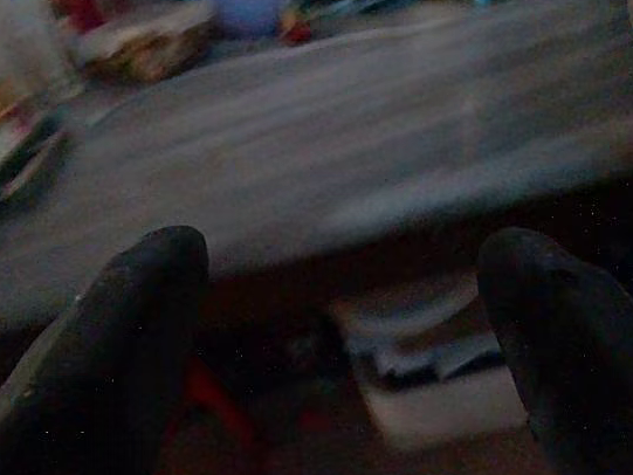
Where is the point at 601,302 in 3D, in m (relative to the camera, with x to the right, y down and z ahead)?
(0.041, 0.009, 0.069)

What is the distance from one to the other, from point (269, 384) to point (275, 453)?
0.130 meters

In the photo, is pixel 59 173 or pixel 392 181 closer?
pixel 392 181

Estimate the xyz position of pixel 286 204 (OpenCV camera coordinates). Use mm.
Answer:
(-17, -18, 261)

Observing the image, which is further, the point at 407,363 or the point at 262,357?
the point at 262,357

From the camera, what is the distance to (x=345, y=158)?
0.944 feet

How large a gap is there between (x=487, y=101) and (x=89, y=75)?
1.659 ft

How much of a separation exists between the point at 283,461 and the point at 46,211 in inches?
27.85

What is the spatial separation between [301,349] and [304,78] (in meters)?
0.618

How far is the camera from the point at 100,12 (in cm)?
59.5

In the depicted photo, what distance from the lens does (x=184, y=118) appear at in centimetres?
40.8

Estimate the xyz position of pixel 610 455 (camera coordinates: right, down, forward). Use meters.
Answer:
(0.038, 0.028, 0.061)

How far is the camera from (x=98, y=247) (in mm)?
265

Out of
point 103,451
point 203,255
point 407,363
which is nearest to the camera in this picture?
point 103,451

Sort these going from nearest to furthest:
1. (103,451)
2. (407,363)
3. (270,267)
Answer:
(103,451) < (270,267) < (407,363)

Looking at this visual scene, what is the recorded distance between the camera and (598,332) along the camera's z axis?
65 mm

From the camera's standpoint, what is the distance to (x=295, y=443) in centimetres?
88.5

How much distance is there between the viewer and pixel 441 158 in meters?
0.267

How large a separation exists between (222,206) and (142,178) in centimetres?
8.9

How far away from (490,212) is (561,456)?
0.184 m

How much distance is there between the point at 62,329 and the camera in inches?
2.52

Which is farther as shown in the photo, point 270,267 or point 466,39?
point 466,39

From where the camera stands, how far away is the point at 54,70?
59.0cm
